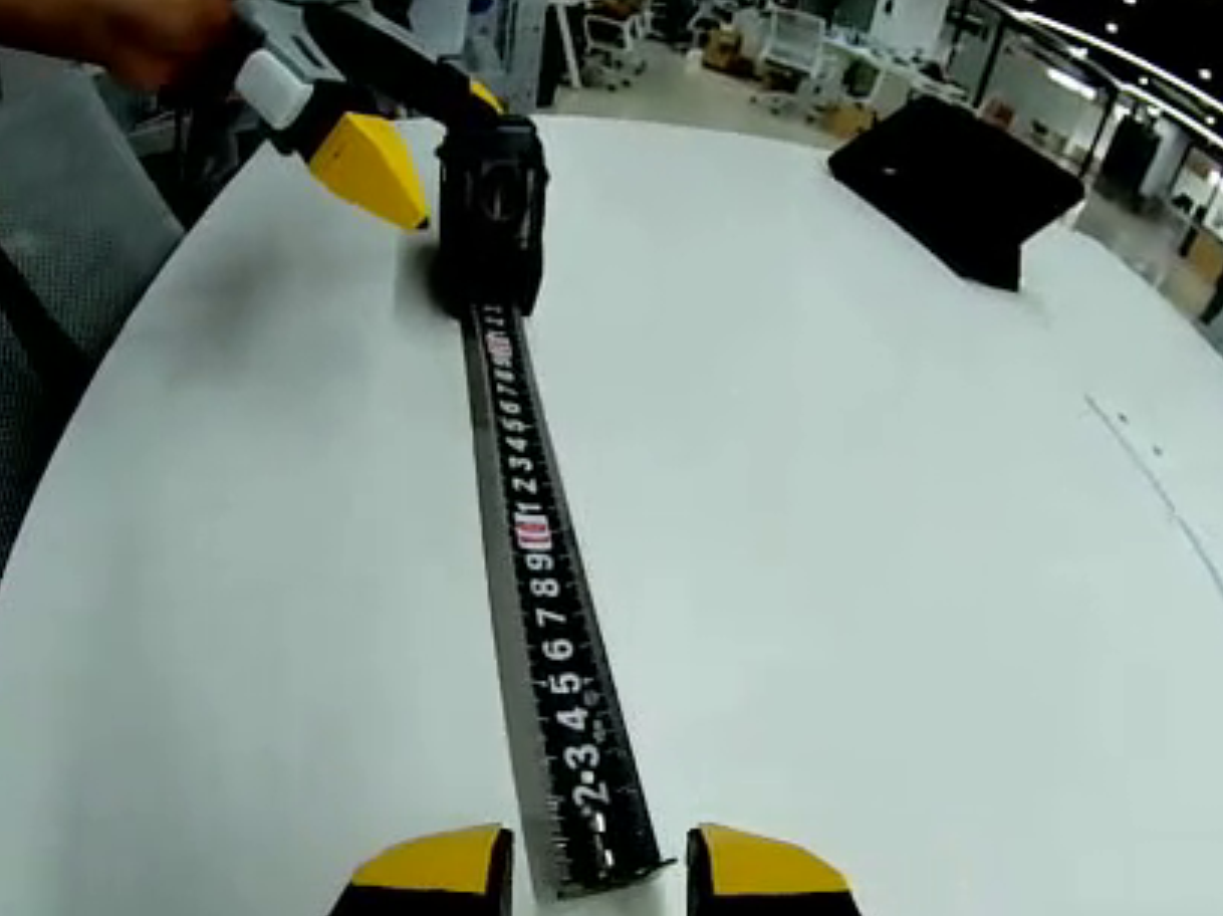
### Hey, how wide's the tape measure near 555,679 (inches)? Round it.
1

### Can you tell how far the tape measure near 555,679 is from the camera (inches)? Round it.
6

